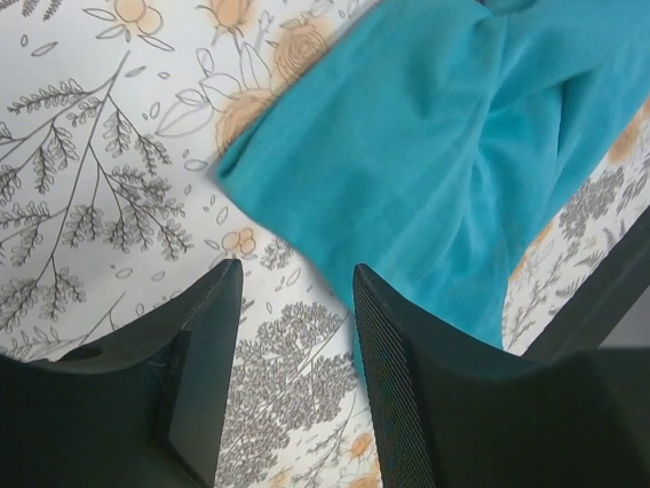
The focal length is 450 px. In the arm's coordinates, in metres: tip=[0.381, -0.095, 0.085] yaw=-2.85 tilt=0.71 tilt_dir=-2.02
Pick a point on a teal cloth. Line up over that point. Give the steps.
Teal cloth: at (429, 144)
Spot straight below the gripper: (219, 207)
Error right in the picture ≈ 0.092 m
Error up in the picture ≈ 0.027 m
Picture right, in the arm's axes = (cos(yaw), sin(yaw)) = (cos(-2.85), sin(-2.85)) = (-0.958, -0.287)
Picture up, in the arm's axes = (-sin(yaw), cos(yaw)) = (0.287, -0.958)
Move = error right × picture right + error up × picture up = 0.092 × (-0.958, -0.287) + 0.027 × (0.287, -0.958) = (-0.080, -0.052) m
Goal = tip + move = (0.381, -0.095) + (-0.080, -0.052) = (0.301, -0.147) m
Length of the move = √((-0.080)² + (-0.052)²) = 0.095 m
Lined up before moving (within 0.02 m)? 0.095 ≥ 0.02, so no
